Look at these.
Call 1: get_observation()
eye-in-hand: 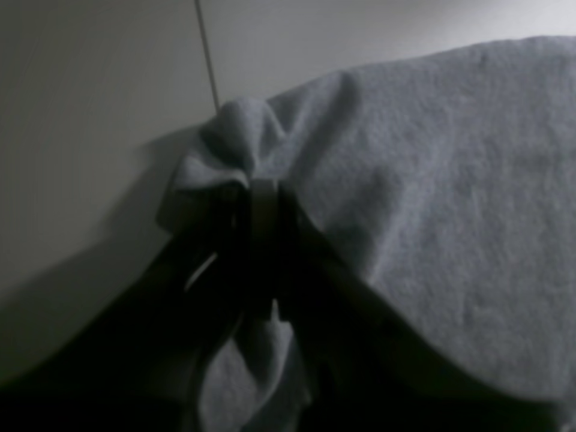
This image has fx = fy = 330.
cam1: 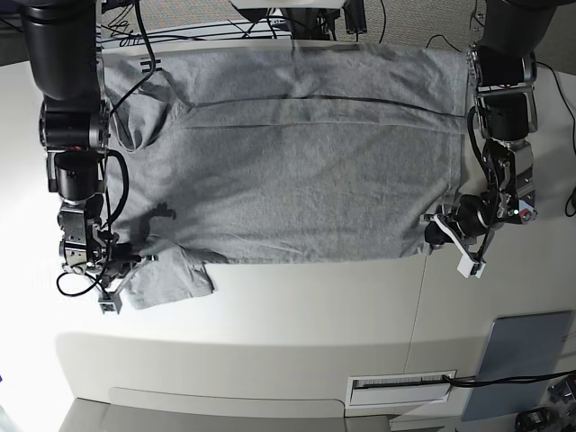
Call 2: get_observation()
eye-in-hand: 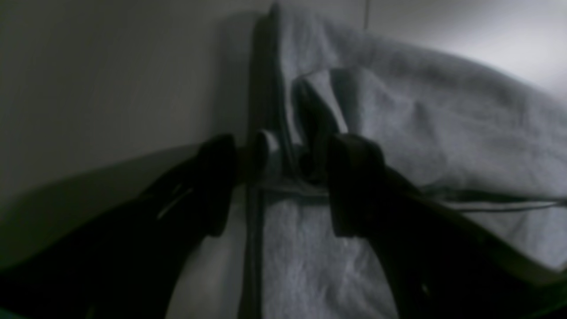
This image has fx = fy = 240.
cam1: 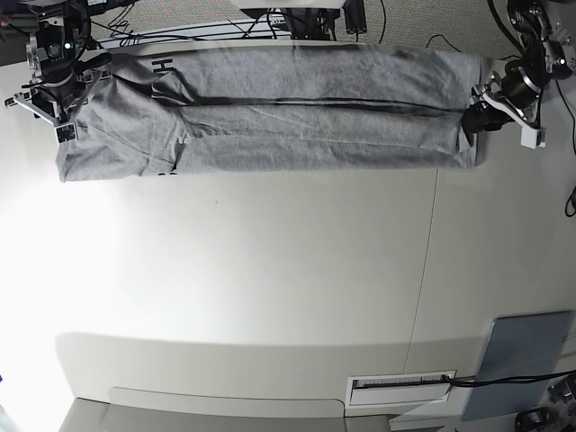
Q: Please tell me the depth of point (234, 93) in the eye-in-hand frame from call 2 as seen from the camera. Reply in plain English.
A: Roughly 12.2 cm from the viewpoint.
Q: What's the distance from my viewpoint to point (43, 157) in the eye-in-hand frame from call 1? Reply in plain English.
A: Looks like 9.9 cm.
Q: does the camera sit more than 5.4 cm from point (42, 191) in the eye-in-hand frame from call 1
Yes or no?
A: yes
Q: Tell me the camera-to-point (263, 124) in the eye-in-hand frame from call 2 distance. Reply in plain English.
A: Depth: 12.2 cm.
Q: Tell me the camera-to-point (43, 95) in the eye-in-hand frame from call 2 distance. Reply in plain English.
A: 9.5 cm, roughly.
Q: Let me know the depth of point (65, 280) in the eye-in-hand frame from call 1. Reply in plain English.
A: Approximately 10.1 cm.
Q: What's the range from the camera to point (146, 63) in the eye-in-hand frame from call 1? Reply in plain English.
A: It's 11.3 cm away.
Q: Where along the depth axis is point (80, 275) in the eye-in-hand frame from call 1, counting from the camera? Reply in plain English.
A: About 10.3 cm from the camera.
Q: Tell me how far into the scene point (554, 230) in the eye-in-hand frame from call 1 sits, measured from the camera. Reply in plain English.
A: 18.7 cm from the camera.
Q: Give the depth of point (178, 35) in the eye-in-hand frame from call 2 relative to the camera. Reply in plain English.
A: 11.3 cm, roughly.
